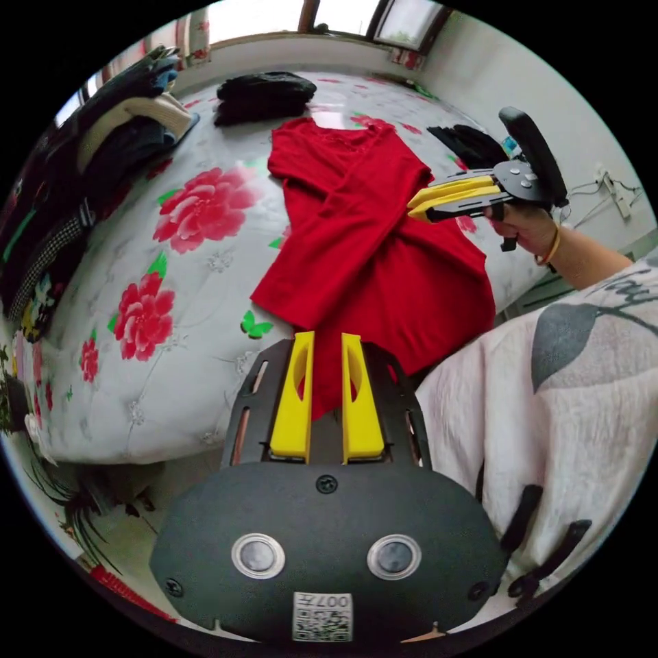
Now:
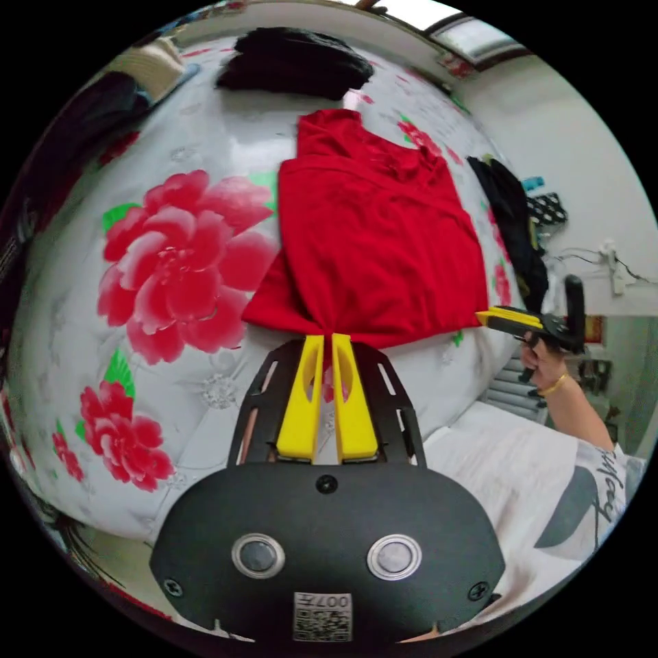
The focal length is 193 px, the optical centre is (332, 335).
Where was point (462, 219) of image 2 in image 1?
[413, 160]
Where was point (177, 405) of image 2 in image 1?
[190, 275]
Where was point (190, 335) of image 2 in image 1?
[208, 235]
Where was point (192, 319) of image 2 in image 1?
[211, 227]
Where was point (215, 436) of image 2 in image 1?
[209, 294]
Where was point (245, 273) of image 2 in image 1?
[243, 203]
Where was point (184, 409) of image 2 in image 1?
[193, 277]
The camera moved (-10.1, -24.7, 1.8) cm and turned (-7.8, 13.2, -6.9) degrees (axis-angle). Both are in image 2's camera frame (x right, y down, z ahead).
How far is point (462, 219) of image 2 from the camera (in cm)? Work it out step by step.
Match in image 1: (413, 160)
Lens distortion: too large to triangulate
Depth by eye ≈ 34.4 cm
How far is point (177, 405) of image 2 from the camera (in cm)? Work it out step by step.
Match in image 1: (190, 275)
Lens distortion: too large to triangulate
Depth by eye ≈ 17.3 cm
